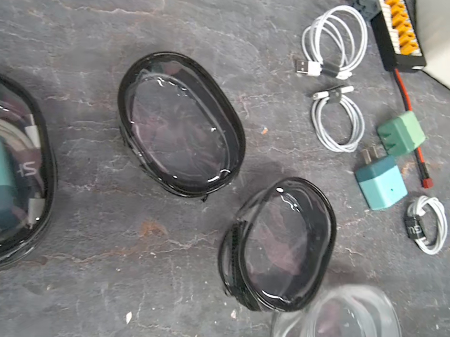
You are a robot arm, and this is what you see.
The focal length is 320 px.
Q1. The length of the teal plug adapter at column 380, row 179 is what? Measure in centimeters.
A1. 7.0 centimetres

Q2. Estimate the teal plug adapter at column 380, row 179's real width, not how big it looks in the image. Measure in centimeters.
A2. 4.5 centimetres

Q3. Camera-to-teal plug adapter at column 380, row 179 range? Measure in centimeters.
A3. 33.0 centimetres

